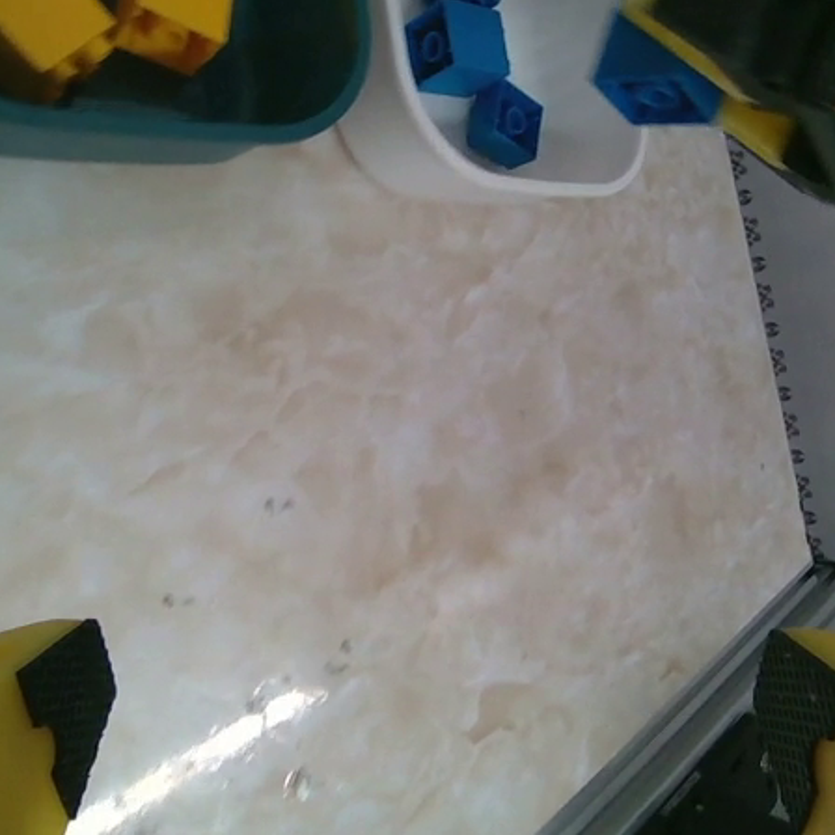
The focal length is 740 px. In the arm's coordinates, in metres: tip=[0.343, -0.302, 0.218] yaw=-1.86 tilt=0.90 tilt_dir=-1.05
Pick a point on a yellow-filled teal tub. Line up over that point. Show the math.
Yellow-filled teal tub: pixel (301, 82)
Where the gripper would land: (41, 559)
Gap right in the image ≈ 0.071 m
Gap up in the image ≈ 0.183 m
Image right, in the arm's axes = (cos(yaw), sin(yaw)) = (cos(-1.86), sin(-1.86)) = (-0.285, -0.958)
Image up, in the arm's axes = (-sin(yaw), cos(yaw)) = (0.958, -0.285)
Move = gap right × image right + gap up × image up = 0.071 × (-0.285, -0.958) + 0.183 × (0.958, -0.285) = (0.155, -0.120) m
Goal = tip + move = (0.343, -0.302) + (0.155, -0.120) = (0.498, -0.422) m
Length of the move = √(0.155² + (-0.120)²) = 0.196 m
Already lined up (within 0.02 m)? 0.196 ≥ 0.02, so no
